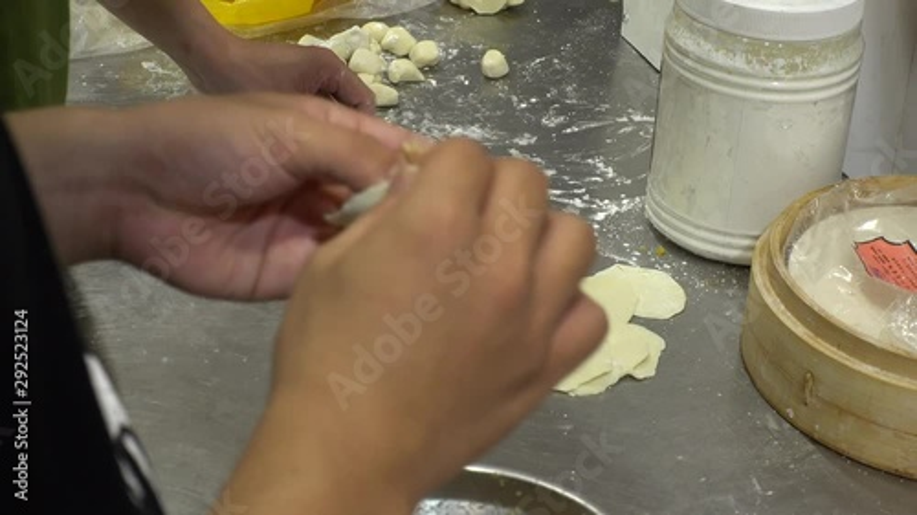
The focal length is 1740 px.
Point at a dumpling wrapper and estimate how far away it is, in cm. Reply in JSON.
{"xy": [617, 361], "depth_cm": 134.6}
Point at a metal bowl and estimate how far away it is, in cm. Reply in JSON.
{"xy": [503, 495], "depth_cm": 126.3}
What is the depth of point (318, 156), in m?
0.952
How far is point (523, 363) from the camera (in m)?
0.899
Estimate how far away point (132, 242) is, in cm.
100.3
